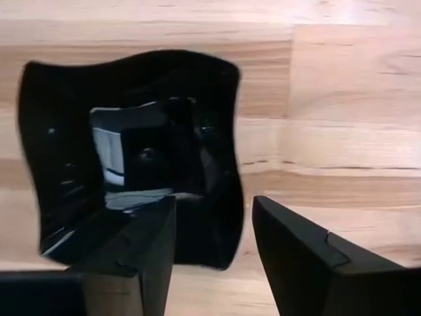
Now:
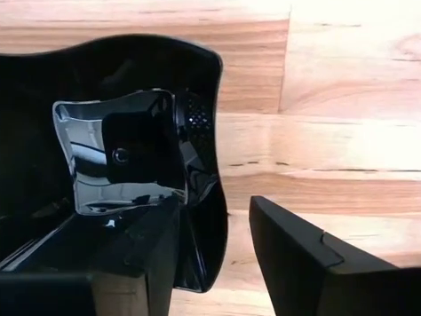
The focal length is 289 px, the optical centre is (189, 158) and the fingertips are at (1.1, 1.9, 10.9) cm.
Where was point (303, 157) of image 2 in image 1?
[307, 156]
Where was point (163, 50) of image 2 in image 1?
[190, 63]
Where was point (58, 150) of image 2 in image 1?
[92, 150]
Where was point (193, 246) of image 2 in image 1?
[213, 235]
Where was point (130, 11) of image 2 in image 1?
[160, 33]
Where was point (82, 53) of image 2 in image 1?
[122, 65]
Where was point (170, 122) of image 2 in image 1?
[191, 127]
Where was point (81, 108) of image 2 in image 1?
[114, 114]
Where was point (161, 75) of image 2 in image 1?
[185, 86]
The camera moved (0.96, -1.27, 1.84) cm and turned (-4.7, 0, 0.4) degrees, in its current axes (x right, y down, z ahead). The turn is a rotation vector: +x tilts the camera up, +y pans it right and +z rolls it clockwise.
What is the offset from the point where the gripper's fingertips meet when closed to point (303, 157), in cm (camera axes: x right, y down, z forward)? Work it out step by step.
Same point in image 1: (307, 156)
Lens distortion: small
With the camera's turn undone = (307, 156) rotated by (4.7, 0, -0.4) degrees = (307, 131)
Disparity in y = 131 - 157 = -26 px
Pixels from centre = 131 - 158 = -27 px
Depth = (focal length · move down - pixels from centre · move ahead) / disparity = (289 · (-1.27) - (-27) · 1.84) / (-26) = (-367.03 - (-49.68)) / (-26) = -317.35 / (-26) = 12.2 cm
Right of the camera = (x - centre x) · depth / focal length = (303 - 189) · 12.2 / 289 = 4.8 cm
Down from the camera = (y - centre y) · depth / focal length = (157 - 158) · 12.2 / 289 = 0.0 cm
Offset = (right, down, depth) - fingertips = (4.8, 0.0, 12.2) - (1.1, 1.9, 10.9) = (3.7, -1.9, 1.3) cm
Between the fingers? no
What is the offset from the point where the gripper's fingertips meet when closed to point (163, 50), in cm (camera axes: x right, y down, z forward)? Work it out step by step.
Same point in image 1: (190, 63)
Lens distortion: small
With the camera's turn undone = (190, 63) rotated by (4.7, 0, -0.4) degrees = (189, 36)
Disparity in x = 189 - 163 = 26 px
Pixels from centre = 189 - 189 = 0 px
Depth = (focal length · move right - pixels from centre · move ahead) / disparity = (289 · 0.96 - 0 · 1.84) / 26 = (277.44 - 0) / 26 = 277.44 / 26 = 10.7 cm
Right of the camera = (x - centre x) · depth / focal length = (163 - 189) · 10.7 / 289 = -1.0 cm
Down from the camera = (y - centre y) · depth / focal length = (50 - 158) · 10.7 / 289 = -4.0 cm
Offset = (right, down, depth) - fingertips = (-1.0, -4.0, 10.7) - (1.1, 1.9, 10.9) = (-2.1, -5.9, -0.2) cm
Between the fingers? no
